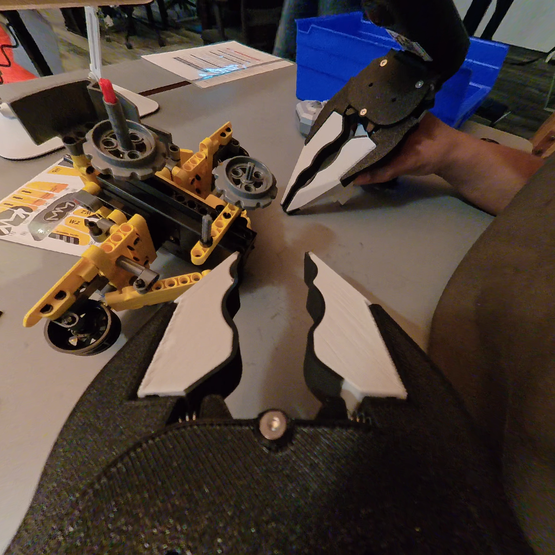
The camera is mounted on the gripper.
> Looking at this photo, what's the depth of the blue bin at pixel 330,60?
14.6 inches
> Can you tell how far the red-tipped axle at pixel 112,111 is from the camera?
4.3 inches
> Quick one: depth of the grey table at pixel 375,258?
9.3 inches
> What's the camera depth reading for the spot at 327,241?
9.6 inches
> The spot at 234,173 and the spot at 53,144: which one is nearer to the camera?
the spot at 234,173
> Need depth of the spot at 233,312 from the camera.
4.2 inches
